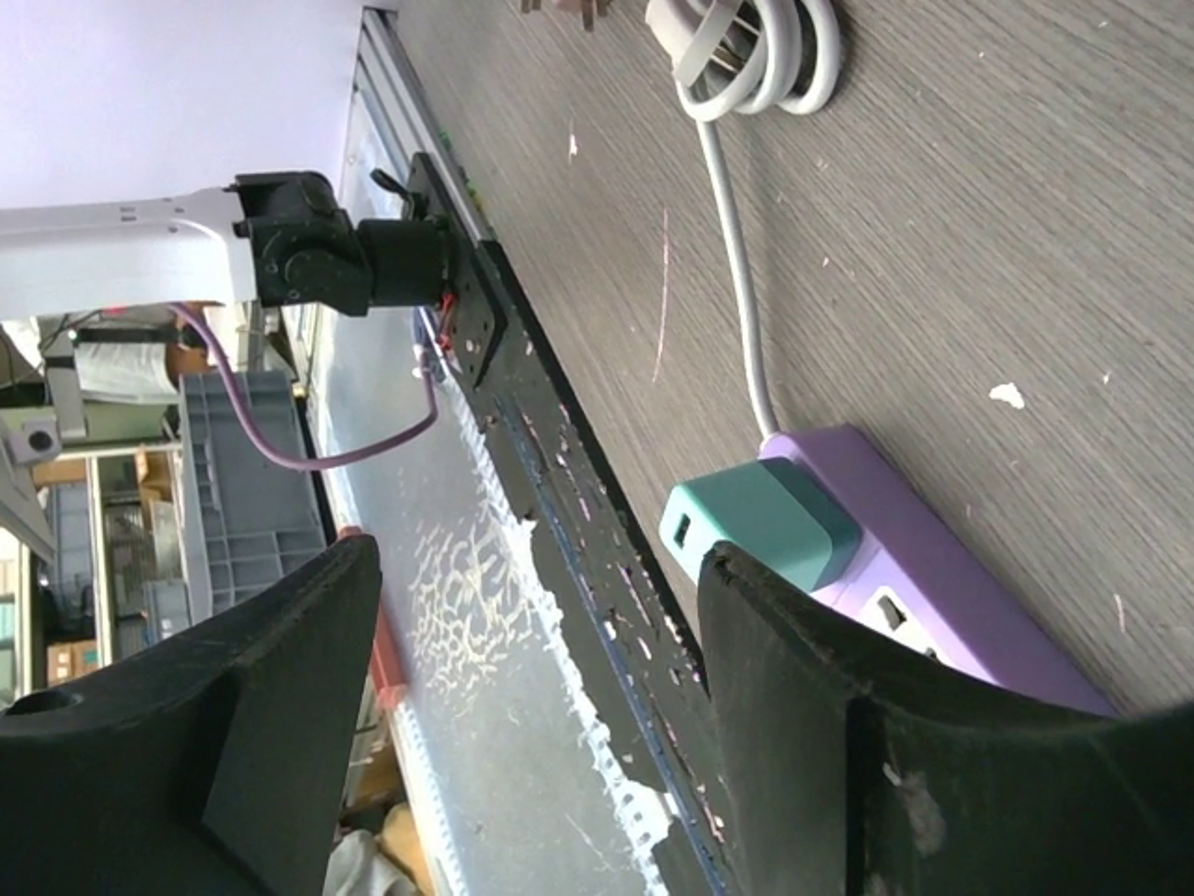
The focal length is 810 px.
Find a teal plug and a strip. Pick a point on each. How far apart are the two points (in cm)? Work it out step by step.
Teal plug: at (758, 523), depth ≈ 23.6 cm
Strip: at (961, 598), depth ≈ 23.0 cm
Difference in the image plane ≈ 6.1 cm
Depth difference = 23.6 − 23.0 = 0.6 cm
Total distance = √(difference in the image plane² + depth difference²) = √(6.1² + 0.6²) = 6.1 cm
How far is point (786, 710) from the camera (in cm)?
9.2
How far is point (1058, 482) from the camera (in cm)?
22.0
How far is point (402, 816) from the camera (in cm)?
110.7
